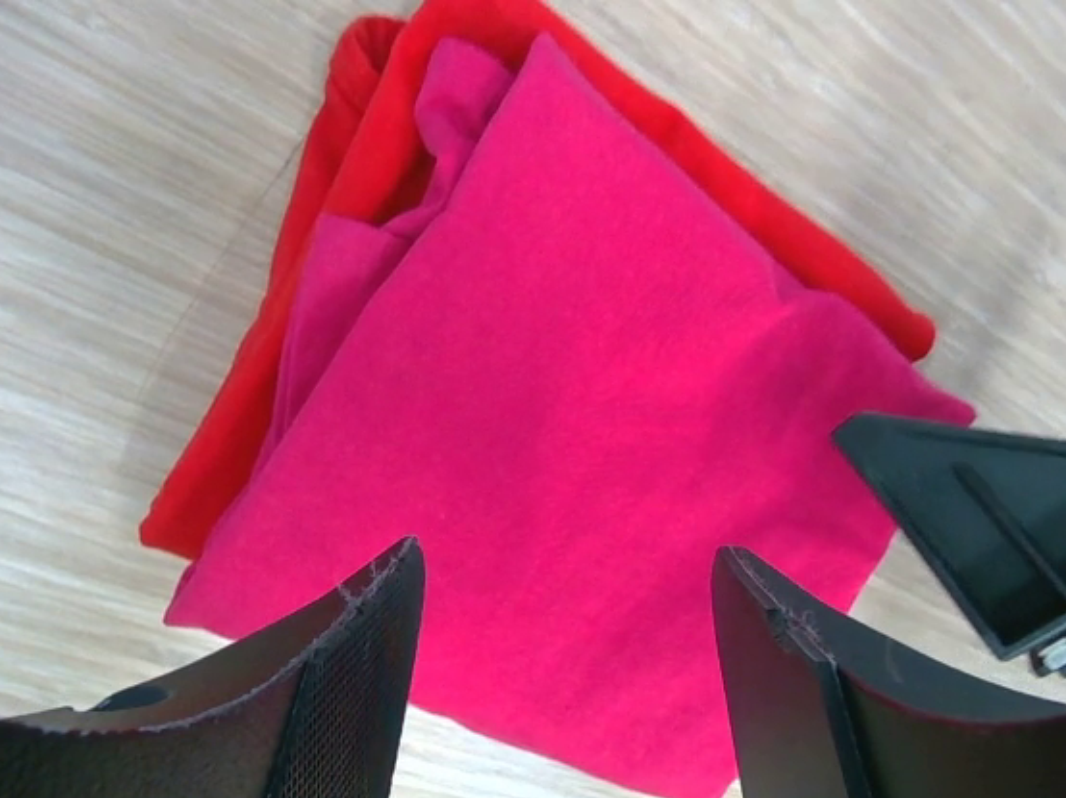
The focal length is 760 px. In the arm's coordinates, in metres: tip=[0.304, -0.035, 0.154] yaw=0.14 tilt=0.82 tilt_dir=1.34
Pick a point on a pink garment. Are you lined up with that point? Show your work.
Pink garment: pixel (585, 393)
Where the gripper would land if lowered straight down: (471, 490)
Gap right in the image ≈ 0.037 m
Gap up in the image ≈ 0.029 m
Image right, in the arm's axes = (cos(yaw), sin(yaw)) = (cos(0.14), sin(0.14)) = (0.990, 0.140)
Image up, in the arm's axes = (-sin(yaw), cos(yaw)) = (-0.140, 0.990)
Move = gap right · image right + gap up · image up = 0.037 · (0.990, 0.140) + 0.029 · (-0.140, 0.990) = (0.033, 0.034) m
New position = tip + move = (0.304, -0.035) + (0.033, 0.034) = (0.337, -0.001) m
Distance to move = √(0.033² + 0.034²) = 0.047 m
Lined up (within 0.02 m)? 0.047 ≥ 0.02, so no
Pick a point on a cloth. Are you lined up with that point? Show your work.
Cloth: pixel (364, 168)
Where the gripper would land if lowered straight down: (471, 490)
Gap right in the image ≈ -0.028 m
Gap up in the image ≈ 0.096 m
Image right, in the arm's axes = (cos(yaw), sin(yaw)) = (cos(0.14), sin(0.14)) = (0.990, 0.140)
Image up, in the arm's axes = (-sin(yaw), cos(yaw)) = (-0.140, 0.990)
Move = gap right · image right + gap up · image up = -0.028 · (0.990, 0.140) + 0.096 · (-0.140, 0.990) = (-0.041, 0.091) m
New position = tip + move = (0.304, -0.035) + (-0.041, 0.091) = (0.263, 0.056) m
Distance to move = √((-0.041)² + 0.091²) = 0.100 m
Lined up (within 0.02 m)? 0.100 ≥ 0.02, so no
